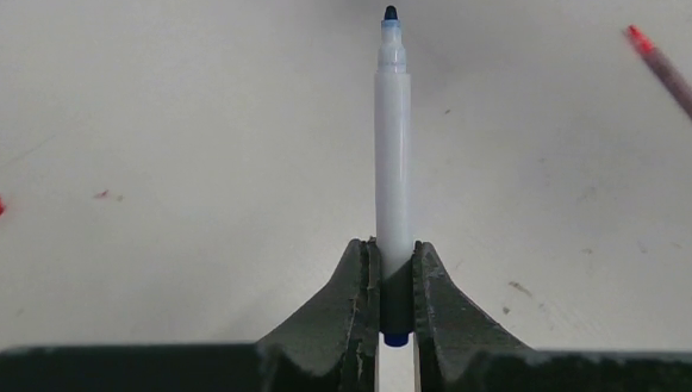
Prompt: What's the camera depth reading for point (181,6)?
1: 285 mm 2: 400 mm 3: 204 mm
Response: 1

Prompt: How far into the scene is point (616,308), counting from the camera?
1: 286 mm 2: 453 mm
Response: 1

Prompt: What's the extra depth of point (623,49) beyond point (16,344)?
1: 145 mm 2: 78 mm
Response: 1

Prompt: What's the camera's distance to point (94,267)?
1: 155 mm 2: 232 mm
Response: 2

